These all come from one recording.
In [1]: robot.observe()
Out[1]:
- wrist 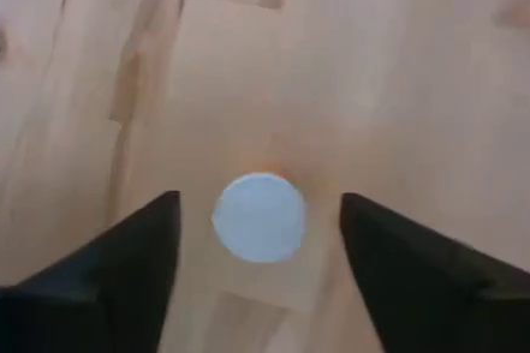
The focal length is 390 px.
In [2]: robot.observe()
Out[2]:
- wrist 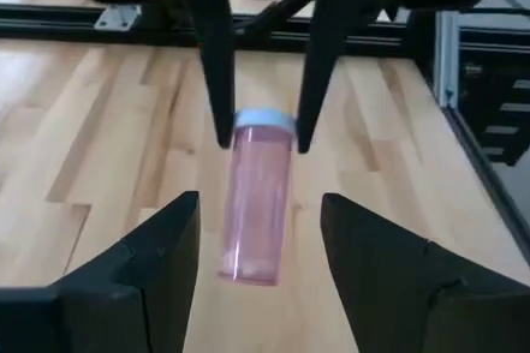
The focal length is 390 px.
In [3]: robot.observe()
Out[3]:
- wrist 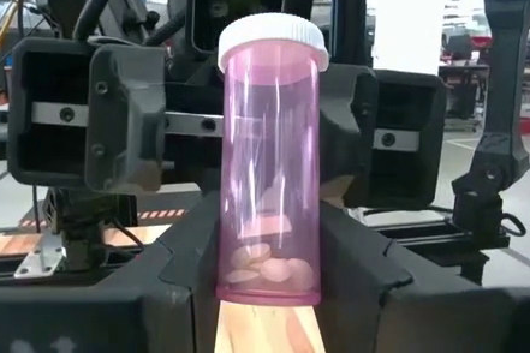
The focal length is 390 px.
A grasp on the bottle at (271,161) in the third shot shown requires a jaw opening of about 2.2 cm.
